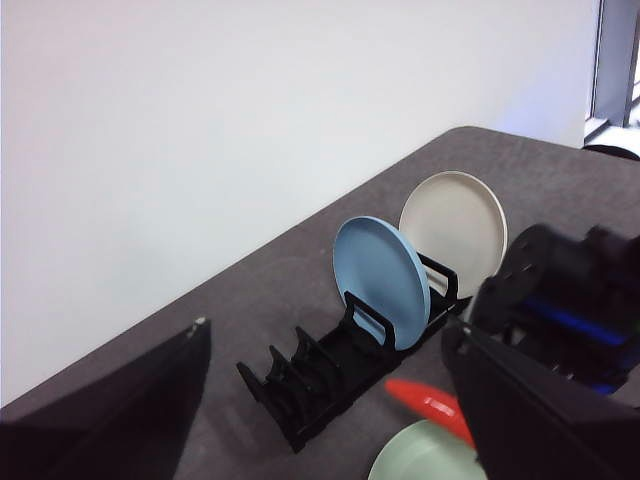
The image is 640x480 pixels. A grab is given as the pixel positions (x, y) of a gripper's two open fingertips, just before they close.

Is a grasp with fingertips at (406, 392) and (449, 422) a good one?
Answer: No

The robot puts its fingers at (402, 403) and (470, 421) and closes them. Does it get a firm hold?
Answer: No

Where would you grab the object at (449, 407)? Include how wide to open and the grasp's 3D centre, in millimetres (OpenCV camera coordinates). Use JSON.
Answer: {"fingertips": [[407, 429], [446, 387]], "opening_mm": 74, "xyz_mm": [120, 201, 548]}

